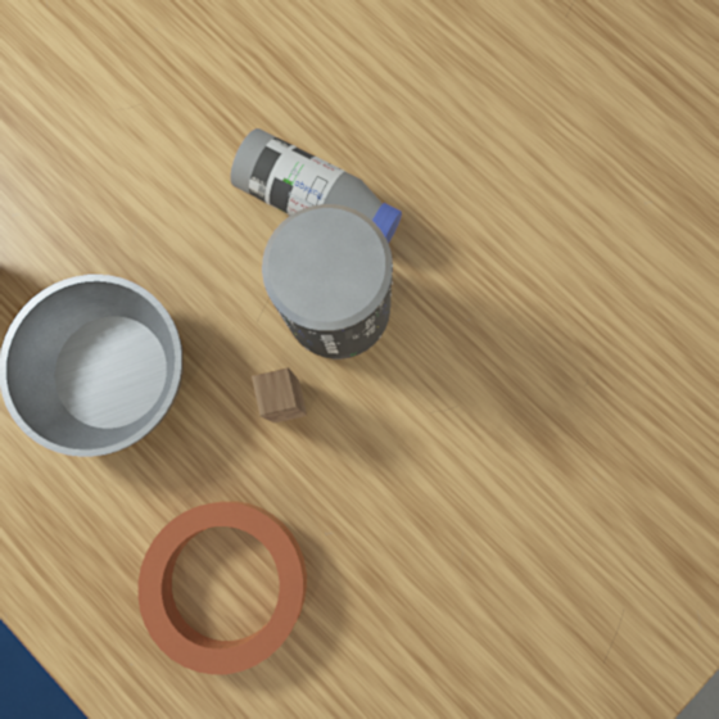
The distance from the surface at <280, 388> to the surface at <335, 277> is 0.08 meters.
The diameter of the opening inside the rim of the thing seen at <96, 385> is 0.11 meters.
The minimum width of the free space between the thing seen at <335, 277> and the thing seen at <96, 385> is 0.07 meters.
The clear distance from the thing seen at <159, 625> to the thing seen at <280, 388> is 0.06 meters.
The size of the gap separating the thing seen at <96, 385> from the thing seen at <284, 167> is 0.10 meters.
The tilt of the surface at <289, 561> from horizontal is 0°.
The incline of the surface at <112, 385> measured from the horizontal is 0°.
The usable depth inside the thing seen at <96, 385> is 0.04 meters.
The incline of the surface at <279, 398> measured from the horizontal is 0°.
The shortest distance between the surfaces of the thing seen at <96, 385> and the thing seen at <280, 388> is 0.05 meters.
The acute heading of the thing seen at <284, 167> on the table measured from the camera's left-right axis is 28°.
